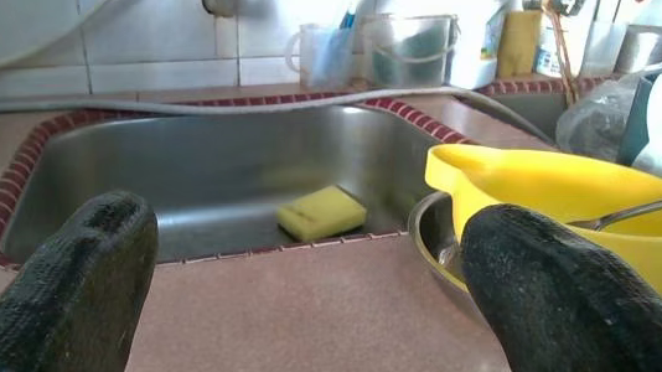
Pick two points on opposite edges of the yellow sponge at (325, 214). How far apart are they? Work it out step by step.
Actual size: about 10.4 cm
Endpoints: (282, 230), (358, 202)
Apparent size = sqrt((358 - 282)^2 + (230 - 202)^2) = 81 px
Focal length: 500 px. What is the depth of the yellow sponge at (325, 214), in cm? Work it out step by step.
Depth = focal length * actual size / apparent size = 500 * 10.4 / 81 = 64.2 cm
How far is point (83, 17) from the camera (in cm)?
58.5
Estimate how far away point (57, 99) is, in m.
0.590
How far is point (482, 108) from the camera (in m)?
0.668
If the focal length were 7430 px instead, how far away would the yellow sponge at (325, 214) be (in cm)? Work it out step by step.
Depth = focal length * actual size / apparent size = 7430 * 10.4 / 81 = 954.0 cm
